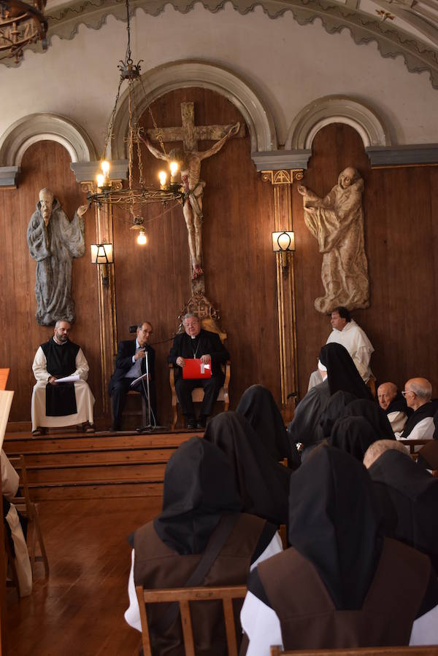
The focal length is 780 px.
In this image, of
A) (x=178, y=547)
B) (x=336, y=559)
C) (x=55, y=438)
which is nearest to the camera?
(x=336, y=559)

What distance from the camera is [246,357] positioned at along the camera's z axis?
10414 millimetres

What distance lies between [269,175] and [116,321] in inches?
111

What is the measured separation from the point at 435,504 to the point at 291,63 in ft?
28.2

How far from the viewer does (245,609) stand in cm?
222

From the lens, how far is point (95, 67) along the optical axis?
10.5 m

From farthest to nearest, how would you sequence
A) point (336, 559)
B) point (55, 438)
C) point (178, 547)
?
point (55, 438) → point (178, 547) → point (336, 559)

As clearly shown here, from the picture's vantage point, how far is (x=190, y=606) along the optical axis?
2.70 metres

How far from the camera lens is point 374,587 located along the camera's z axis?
2111 millimetres

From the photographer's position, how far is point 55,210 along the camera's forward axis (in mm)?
10438

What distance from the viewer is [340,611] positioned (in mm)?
2096

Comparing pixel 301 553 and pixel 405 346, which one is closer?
pixel 301 553

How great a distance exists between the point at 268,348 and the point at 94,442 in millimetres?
2725

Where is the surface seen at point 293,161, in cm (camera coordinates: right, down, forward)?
(98, -221, 1027)

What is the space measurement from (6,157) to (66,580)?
22.2ft

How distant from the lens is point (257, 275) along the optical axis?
1041cm

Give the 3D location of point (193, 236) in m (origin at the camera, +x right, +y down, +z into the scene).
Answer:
(-0.34, -1.22, 10.32)

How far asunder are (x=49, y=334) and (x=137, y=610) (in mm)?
7861

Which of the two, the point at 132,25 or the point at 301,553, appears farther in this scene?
the point at 132,25

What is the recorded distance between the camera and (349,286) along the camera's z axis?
33.4 ft

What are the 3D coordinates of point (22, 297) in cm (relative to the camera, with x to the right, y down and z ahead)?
(-266, -42, 1048)

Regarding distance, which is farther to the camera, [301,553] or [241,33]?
[241,33]

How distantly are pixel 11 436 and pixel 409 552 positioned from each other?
26.3 ft
